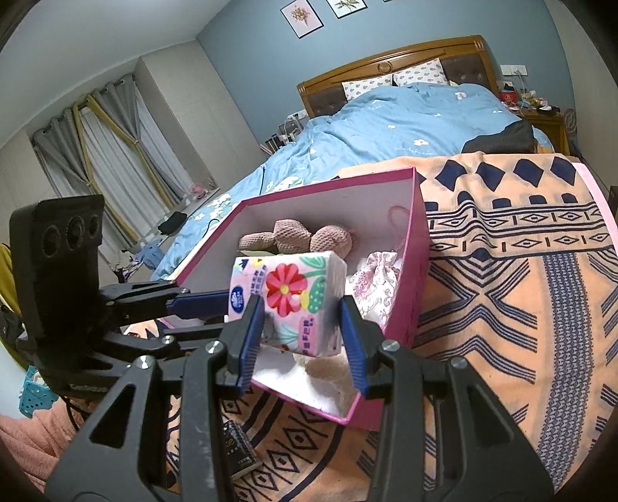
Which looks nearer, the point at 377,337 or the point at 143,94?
the point at 377,337

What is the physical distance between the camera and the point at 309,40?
1576 millimetres

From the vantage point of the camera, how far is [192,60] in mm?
1951

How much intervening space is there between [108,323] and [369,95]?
1775 mm

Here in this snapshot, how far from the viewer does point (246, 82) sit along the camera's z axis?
220.2 centimetres

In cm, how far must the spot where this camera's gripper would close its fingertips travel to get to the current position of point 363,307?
11.1

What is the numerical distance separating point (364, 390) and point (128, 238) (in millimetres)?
2557

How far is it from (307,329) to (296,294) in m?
0.018

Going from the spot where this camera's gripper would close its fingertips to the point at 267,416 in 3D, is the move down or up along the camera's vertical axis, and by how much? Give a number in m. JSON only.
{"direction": "down", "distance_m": 0.149}

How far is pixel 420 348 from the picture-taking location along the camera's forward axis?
0.187 meters

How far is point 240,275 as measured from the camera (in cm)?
14.0

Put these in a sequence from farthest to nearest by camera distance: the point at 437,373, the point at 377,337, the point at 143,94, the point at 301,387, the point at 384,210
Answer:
the point at 143,94, the point at 384,210, the point at 301,387, the point at 377,337, the point at 437,373

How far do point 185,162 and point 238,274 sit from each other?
2.716 metres

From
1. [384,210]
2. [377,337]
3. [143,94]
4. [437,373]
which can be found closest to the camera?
[437,373]

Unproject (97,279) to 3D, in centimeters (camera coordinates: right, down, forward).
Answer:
(-15.5, 2.9, 13.1)

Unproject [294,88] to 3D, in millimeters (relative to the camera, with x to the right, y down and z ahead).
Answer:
(-54, -1554, 2037)

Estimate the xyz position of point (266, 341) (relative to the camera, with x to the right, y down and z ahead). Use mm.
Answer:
(-17, 52, 115)

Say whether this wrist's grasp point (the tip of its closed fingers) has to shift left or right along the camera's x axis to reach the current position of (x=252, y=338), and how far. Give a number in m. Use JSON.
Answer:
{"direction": "left", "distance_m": 0.019}

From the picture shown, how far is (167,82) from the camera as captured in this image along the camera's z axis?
179.4 cm

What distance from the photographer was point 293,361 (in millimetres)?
243

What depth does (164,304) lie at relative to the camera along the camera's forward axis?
14.9cm

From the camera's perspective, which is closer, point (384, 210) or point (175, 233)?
point (384, 210)

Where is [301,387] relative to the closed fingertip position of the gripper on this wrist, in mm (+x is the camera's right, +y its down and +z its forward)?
(1, 114, 85)

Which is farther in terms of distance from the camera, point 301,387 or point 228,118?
point 228,118

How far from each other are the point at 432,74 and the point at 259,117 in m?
1.958

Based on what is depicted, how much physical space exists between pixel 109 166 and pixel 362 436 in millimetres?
2780

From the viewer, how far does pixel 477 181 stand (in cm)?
27.9
